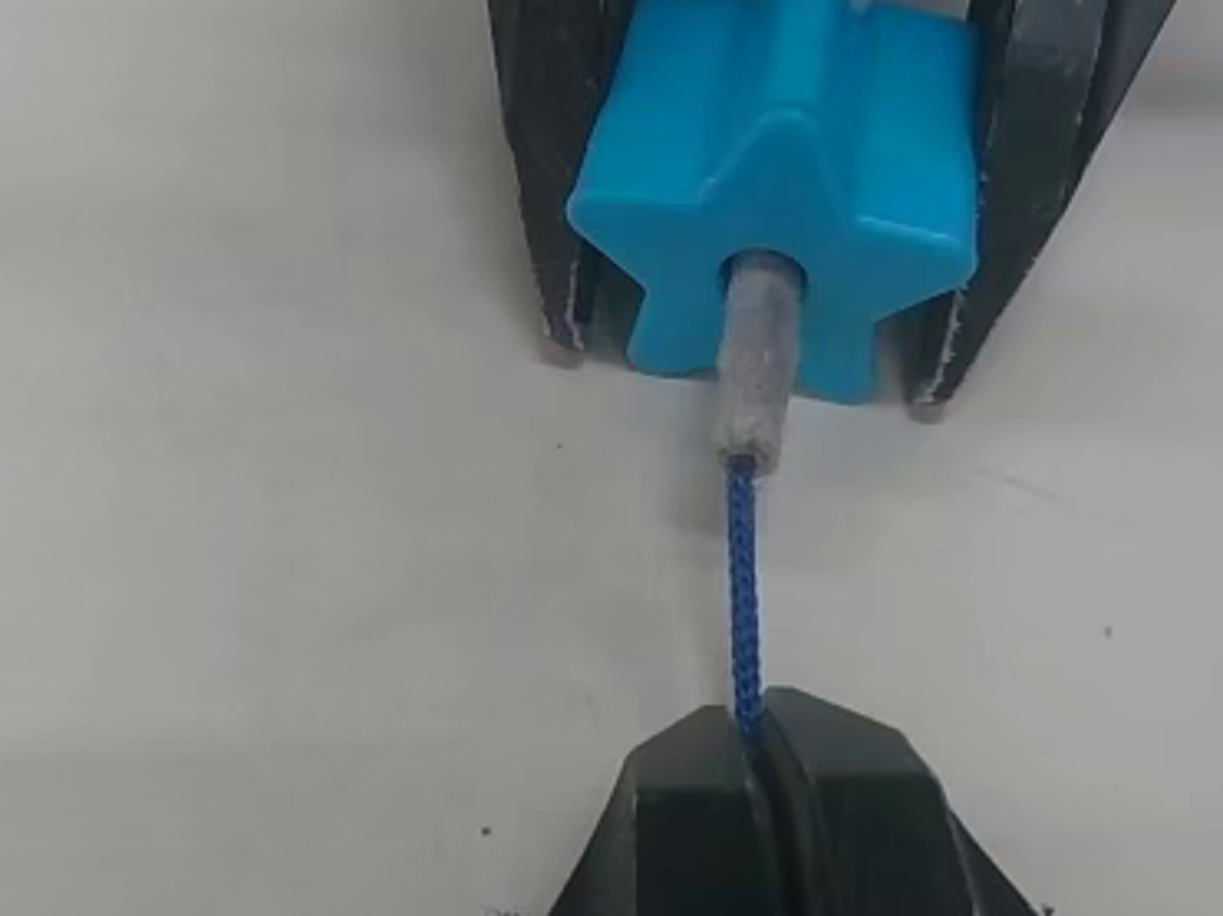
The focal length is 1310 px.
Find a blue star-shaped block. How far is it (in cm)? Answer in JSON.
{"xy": [786, 113], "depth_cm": 9.5}
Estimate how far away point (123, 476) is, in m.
0.114
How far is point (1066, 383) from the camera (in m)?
0.122
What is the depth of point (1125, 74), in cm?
10.6
